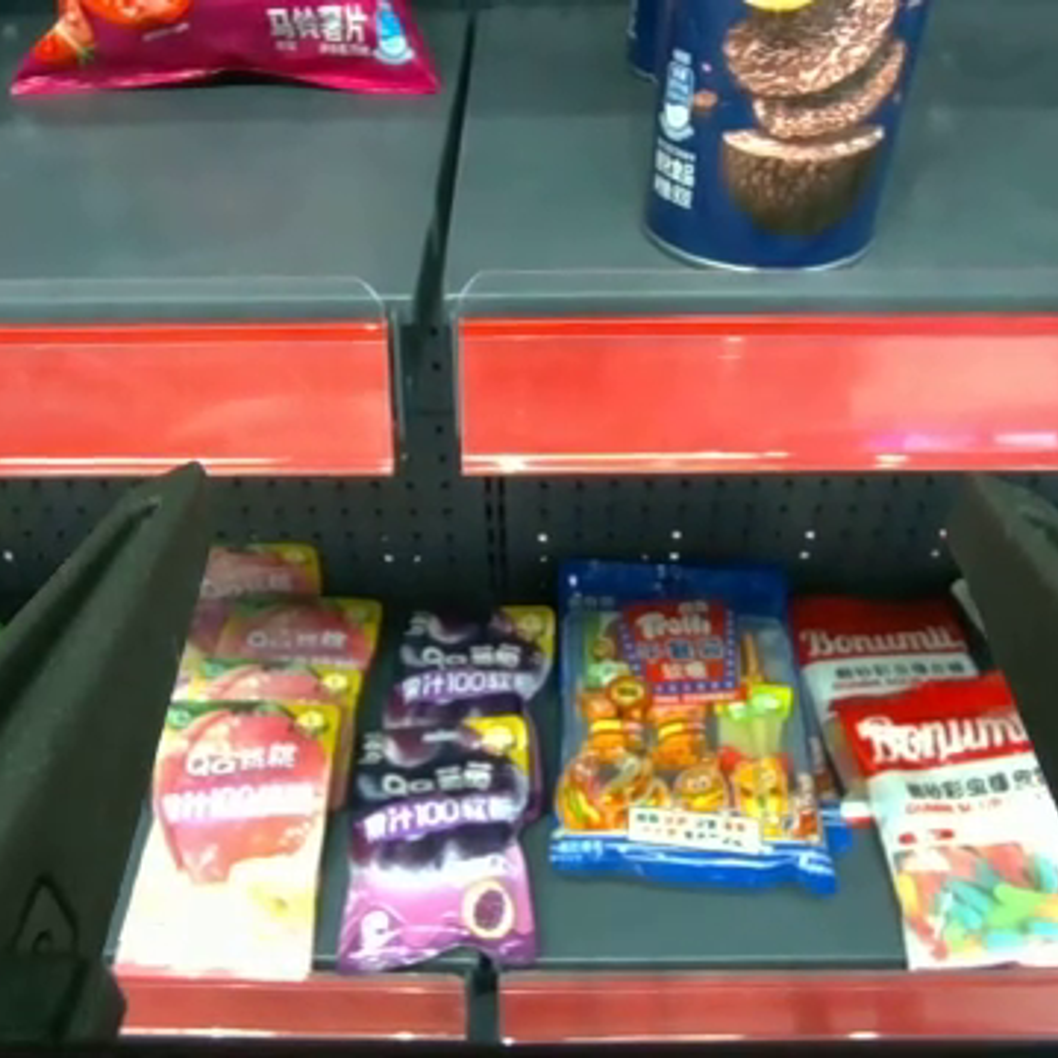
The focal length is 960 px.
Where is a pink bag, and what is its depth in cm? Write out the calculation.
Pixel: (345, 45)
Edges: (36, 47), (424, 47)
Apparent size = 424 − 36 = 388 px
Real size ≈ 15.2 cm
Distance = focal length × real size ÷ apparent size = 960 × 15.2 ÷ 388 = 37.6 cm
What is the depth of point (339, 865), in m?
0.561
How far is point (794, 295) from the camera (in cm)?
23.9
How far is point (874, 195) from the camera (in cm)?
24.4
